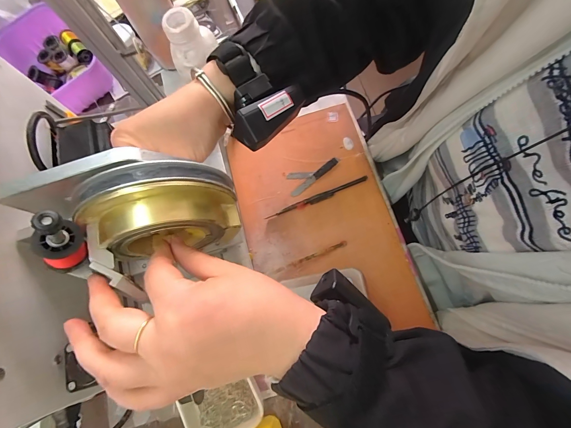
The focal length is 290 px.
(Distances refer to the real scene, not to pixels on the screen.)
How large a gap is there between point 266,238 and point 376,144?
197mm

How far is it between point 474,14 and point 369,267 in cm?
25.4

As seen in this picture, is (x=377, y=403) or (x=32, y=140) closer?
(x=377, y=403)

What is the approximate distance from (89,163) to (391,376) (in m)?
0.241

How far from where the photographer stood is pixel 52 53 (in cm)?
46.3

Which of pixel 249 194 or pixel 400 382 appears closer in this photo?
pixel 400 382

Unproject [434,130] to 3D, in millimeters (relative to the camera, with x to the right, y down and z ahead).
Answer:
(138, -78, 267)

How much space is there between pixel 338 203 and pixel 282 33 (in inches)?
8.22

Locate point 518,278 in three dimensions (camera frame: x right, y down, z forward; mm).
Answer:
(170, 47, 209)

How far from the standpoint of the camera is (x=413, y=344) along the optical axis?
200 mm

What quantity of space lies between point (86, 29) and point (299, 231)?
11.87 inches

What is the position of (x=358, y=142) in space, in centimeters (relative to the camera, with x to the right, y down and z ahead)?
(10.3, -10.1, 40.3)

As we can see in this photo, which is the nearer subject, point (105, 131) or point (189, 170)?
point (189, 170)

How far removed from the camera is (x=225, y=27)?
1.604 feet

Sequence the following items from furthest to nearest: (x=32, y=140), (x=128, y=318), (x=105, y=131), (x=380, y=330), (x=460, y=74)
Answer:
(x=105, y=131) → (x=32, y=140) → (x=460, y=74) → (x=380, y=330) → (x=128, y=318)

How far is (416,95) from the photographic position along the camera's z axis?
298mm

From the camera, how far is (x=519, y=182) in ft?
0.692

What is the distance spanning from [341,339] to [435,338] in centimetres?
7.6

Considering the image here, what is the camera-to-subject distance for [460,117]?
233mm

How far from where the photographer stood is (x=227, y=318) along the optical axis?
0.545 feet

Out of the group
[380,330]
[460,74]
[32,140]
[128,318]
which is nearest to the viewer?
[128,318]

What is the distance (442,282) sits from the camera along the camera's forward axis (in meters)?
0.371

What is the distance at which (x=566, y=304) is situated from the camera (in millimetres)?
189
